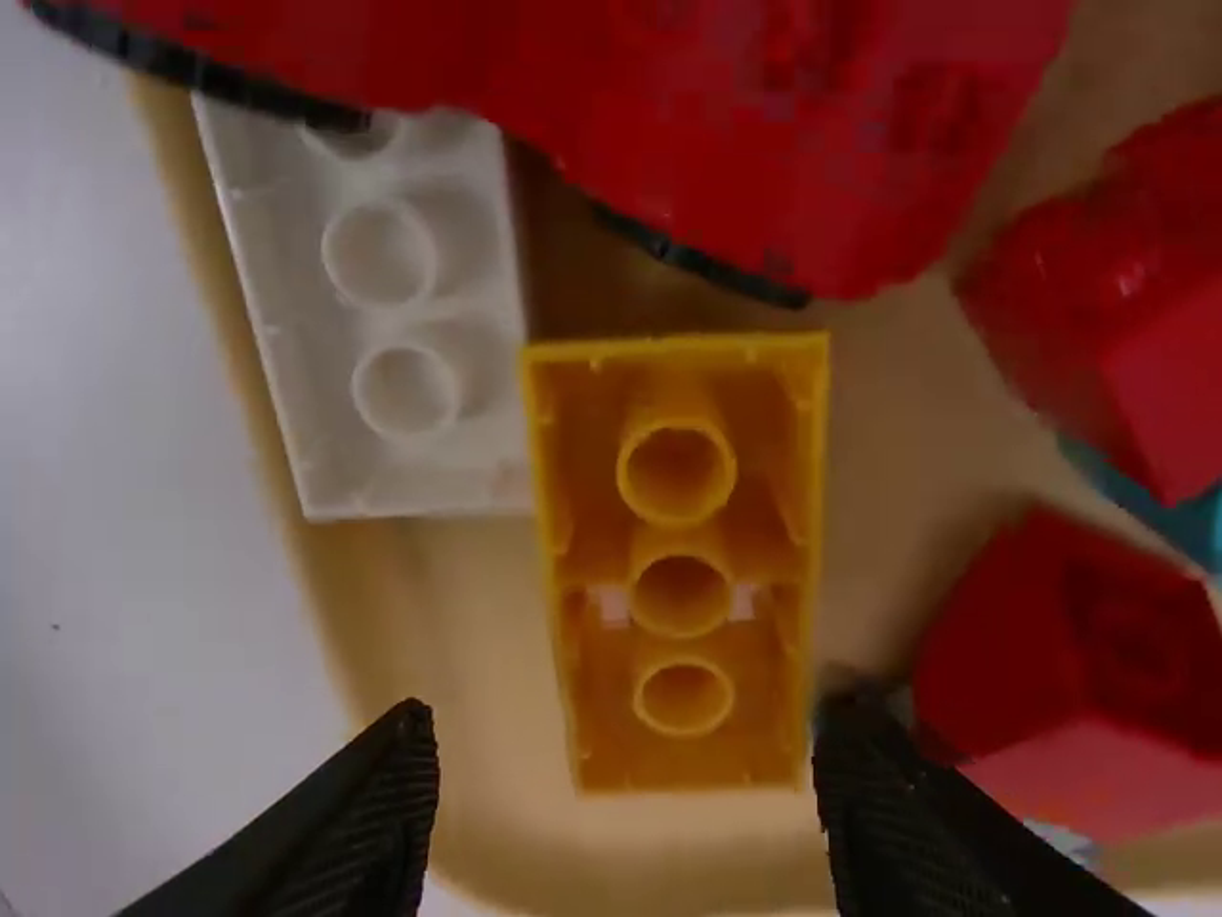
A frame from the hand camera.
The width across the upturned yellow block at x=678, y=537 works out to 3.2 cm.
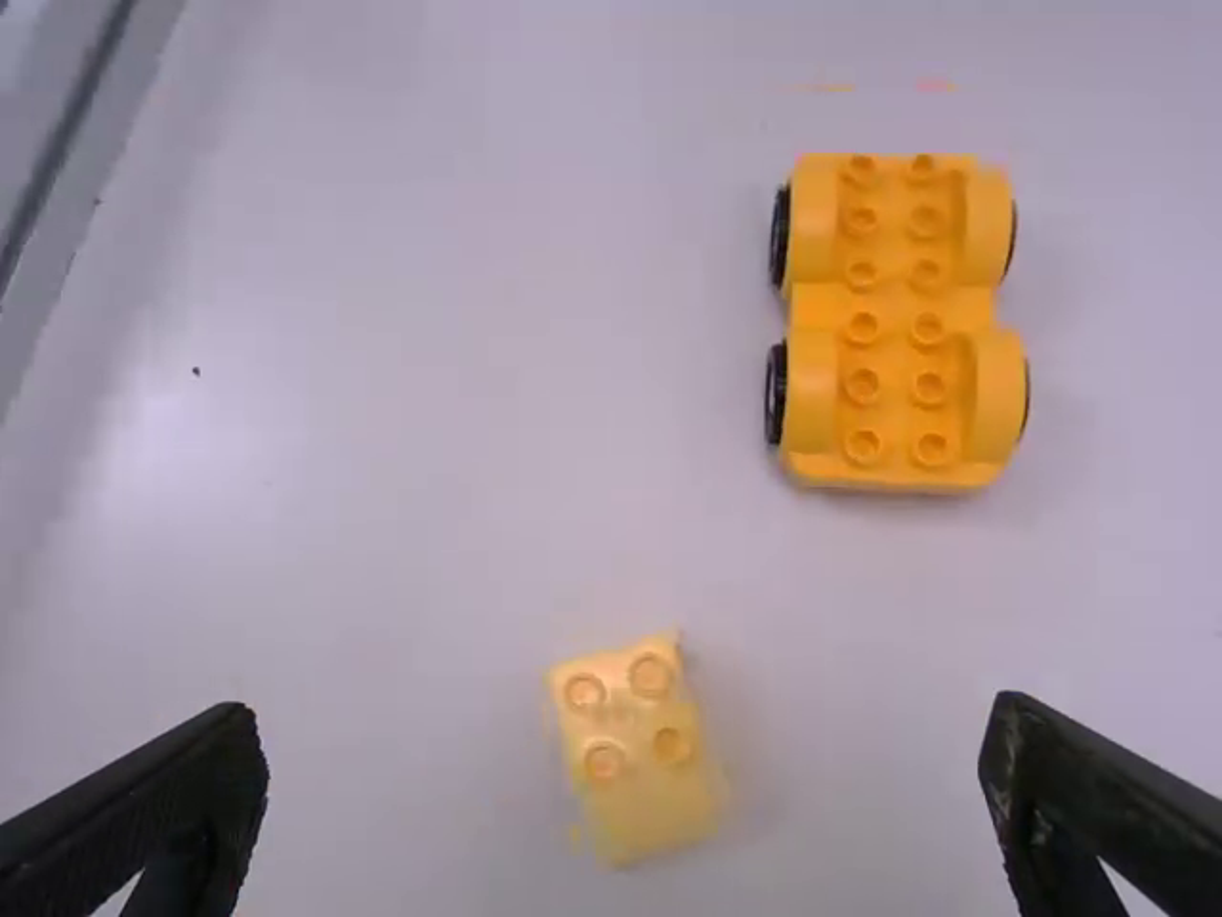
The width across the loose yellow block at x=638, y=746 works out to 3.1 cm.
